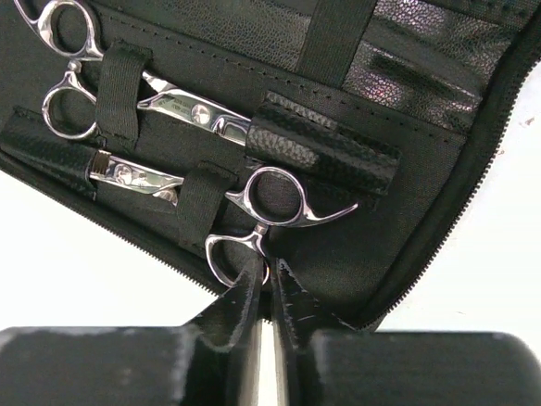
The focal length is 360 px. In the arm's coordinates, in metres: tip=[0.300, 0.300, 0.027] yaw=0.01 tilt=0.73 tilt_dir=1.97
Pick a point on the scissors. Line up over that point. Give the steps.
Scissors: at (171, 101)
Where the gripper would land: (267, 265)
Gap right in the image ≈ -0.037 m
Gap up in the image ≈ 0.065 m
Image right, in the arm's axes = (cos(yaw), sin(yaw)) = (cos(0.01), sin(0.01)) = (1.000, 0.010)
Image up, in the arm's axes = (-sin(yaw), cos(yaw)) = (-0.010, 1.000)
Move = gap right · image right + gap up · image up = -0.037 · (1.000, 0.010) + 0.065 · (-0.010, 1.000) = (-0.038, 0.065) m
New position = tip + move = (0.300, 0.300) + (-0.038, 0.065) = (0.262, 0.365) m
Length of the move = √((-0.038)² + 0.065²) = 0.075 m
Lined up already (within 0.02 m)? 0.075 ≥ 0.02, so no
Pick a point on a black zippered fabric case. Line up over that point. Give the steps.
Black zippered fabric case: at (415, 79)
Where the gripper would land: (267, 265)
Gap right in the image ≈ 0.053 m
Gap up in the image ≈ 0.070 m
Image right, in the arm's axes = (cos(yaw), sin(yaw)) = (cos(0.01), sin(0.01)) = (1.000, 0.010)
Image up, in the arm's axes = (-sin(yaw), cos(yaw)) = (-0.010, 1.000)
Move = gap right · image right + gap up · image up = 0.053 · (1.000, 0.010) + 0.070 · (-0.010, 1.000) = (0.052, 0.071) m
New position = tip + move = (0.300, 0.300) + (0.052, 0.071) = (0.352, 0.371) m
Length of the move = √(0.052² + 0.071²) = 0.088 m
Lined up already (within 0.02 m)? 0.088 ≥ 0.02, so no
